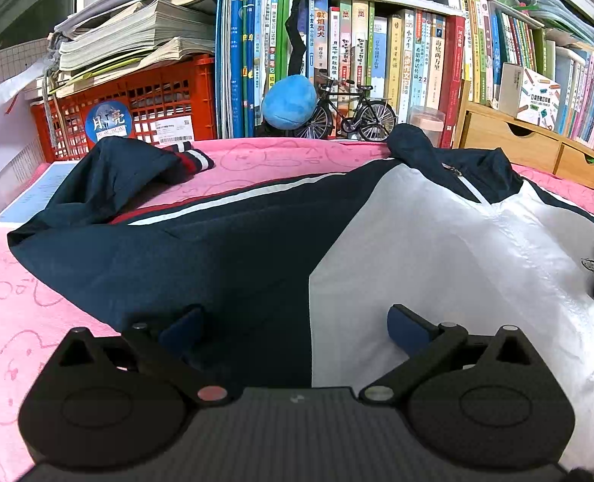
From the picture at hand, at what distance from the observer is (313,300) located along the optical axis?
0.146 metres

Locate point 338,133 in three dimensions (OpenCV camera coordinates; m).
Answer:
(0.061, -0.157, 0.390)

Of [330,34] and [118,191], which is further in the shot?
[330,34]

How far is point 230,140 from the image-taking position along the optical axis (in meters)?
0.351

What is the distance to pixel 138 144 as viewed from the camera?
233mm

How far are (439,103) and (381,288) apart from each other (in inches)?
14.20

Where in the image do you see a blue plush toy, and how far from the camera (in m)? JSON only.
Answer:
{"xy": [290, 103], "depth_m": 0.317}

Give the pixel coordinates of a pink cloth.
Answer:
[28, 319]

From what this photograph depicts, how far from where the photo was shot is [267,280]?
0.151m

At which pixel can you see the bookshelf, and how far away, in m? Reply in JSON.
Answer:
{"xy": [374, 53], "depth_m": 0.340}

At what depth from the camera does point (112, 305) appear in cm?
13.0

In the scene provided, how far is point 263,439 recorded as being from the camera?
0.045 meters

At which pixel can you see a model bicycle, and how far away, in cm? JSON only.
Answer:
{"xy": [355, 114], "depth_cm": 38.1}

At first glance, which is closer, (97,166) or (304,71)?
(97,166)

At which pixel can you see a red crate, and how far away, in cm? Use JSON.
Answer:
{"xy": [146, 106], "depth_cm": 32.7}

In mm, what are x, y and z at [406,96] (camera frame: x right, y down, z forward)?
(166, -219, 371)

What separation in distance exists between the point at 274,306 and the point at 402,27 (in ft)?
1.356

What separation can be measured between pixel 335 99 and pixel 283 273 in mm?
312

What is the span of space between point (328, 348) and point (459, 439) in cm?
8.8

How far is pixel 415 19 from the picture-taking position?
0.956 feet

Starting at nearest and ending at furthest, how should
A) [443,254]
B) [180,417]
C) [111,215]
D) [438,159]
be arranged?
[180,417]
[443,254]
[111,215]
[438,159]

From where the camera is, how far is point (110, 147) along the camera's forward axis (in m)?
0.217
